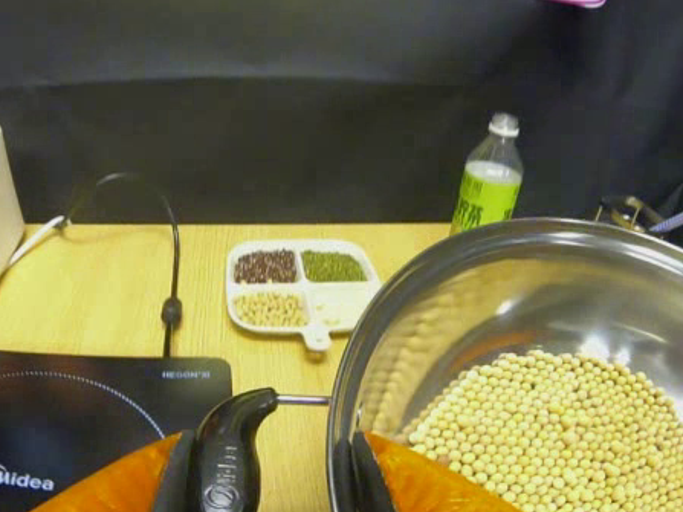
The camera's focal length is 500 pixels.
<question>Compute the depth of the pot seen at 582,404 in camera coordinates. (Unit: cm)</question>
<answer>Close to 21.9cm.</answer>
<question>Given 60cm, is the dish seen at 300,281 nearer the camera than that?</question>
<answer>Yes.</answer>
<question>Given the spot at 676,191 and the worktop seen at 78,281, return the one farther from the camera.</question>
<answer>The spot at 676,191 is further.</answer>
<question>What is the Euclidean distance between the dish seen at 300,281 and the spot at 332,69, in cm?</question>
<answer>I'd say 33.4cm.</answer>
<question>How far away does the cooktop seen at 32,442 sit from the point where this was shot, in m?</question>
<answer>Around 0.227m.</answer>
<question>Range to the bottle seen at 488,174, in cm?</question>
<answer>About 43.3cm from the camera.</answer>
